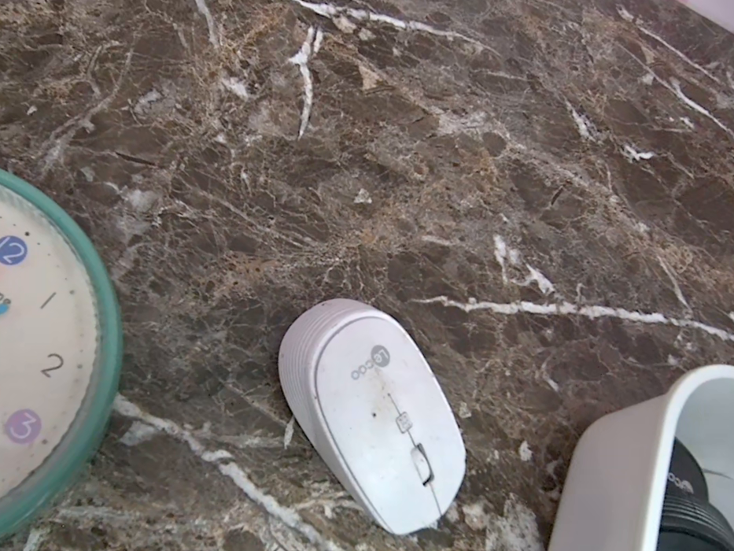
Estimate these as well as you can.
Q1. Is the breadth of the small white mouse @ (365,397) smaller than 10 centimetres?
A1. yep

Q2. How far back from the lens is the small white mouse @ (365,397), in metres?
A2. Maybe 0.210 metres.

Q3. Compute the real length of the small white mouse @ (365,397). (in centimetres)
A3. About 9.8 centimetres.

